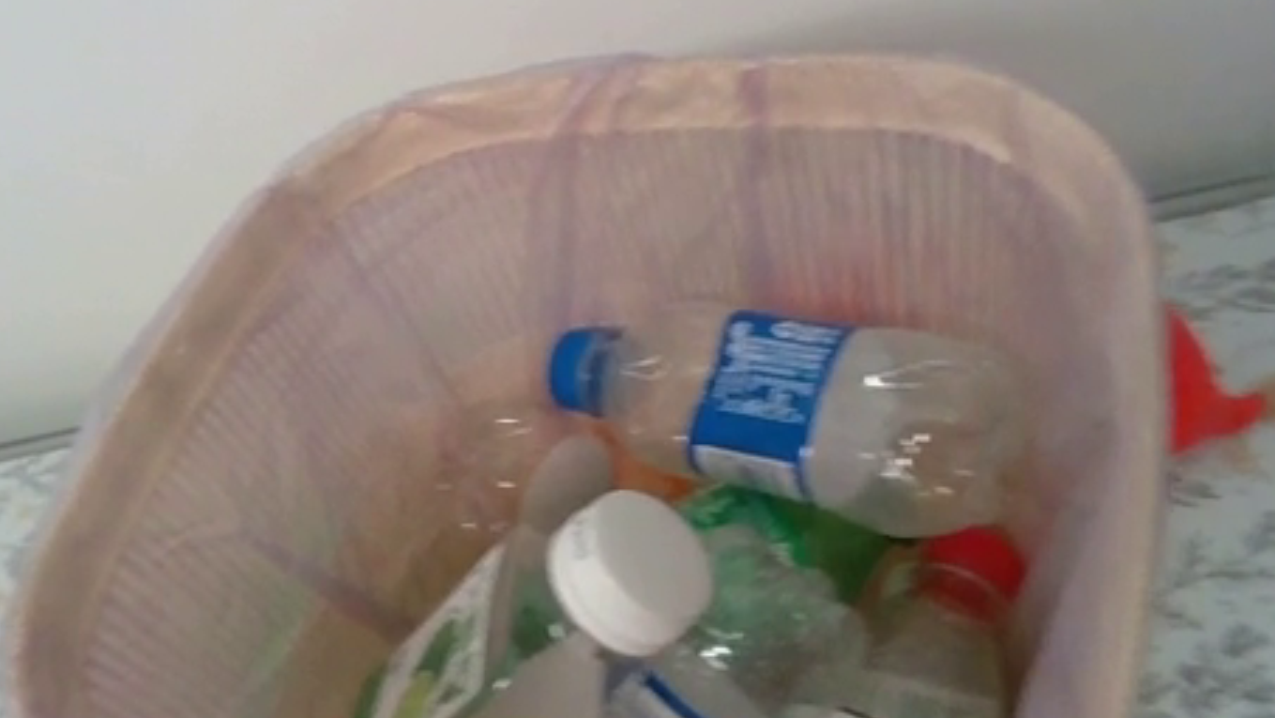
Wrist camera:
Question: Viewing this photo upside down, on which side of the blue-capped bottle at [890, 429] does the blue cap at [578, 359] appear: left or right?
Answer: Right

Question: Suppose the bin at [229, 564] moved straight down the image without any sideways drift. Would it end up in the left half of the frame?
Answer: Yes

Question: In photo terms, if a rope tied to the blue-capped bottle at [890, 429] is pulled leftwards, does the blue-capped bottle at [890, 429] move toward the centre or away from the centre?
Answer: Toward the centre

